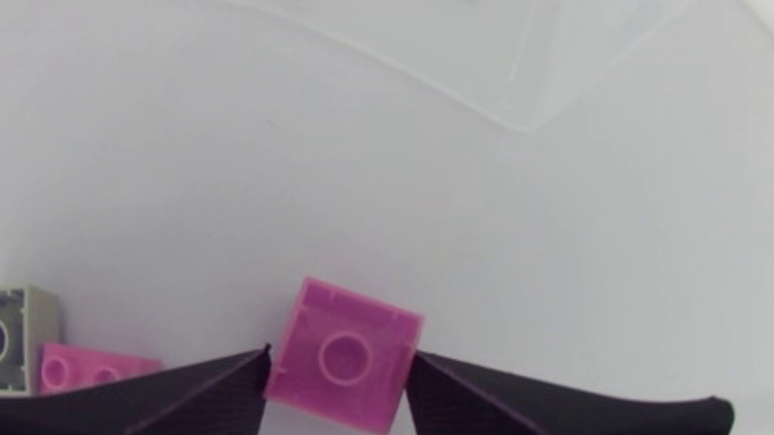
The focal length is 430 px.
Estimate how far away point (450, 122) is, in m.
0.149
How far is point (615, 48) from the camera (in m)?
0.177
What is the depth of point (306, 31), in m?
0.157
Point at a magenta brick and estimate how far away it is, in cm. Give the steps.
Position in the image: (342, 369)
Opposite edges: (285, 337), (407, 377)
Span in the image = sqrt((407 - 285)^2 + (377 - 337)^2) = 128 px
Real span: about 3.7 cm
Distance = focal length * real span / span in the image = 430 * 3.7 / 128 = 12.4 cm
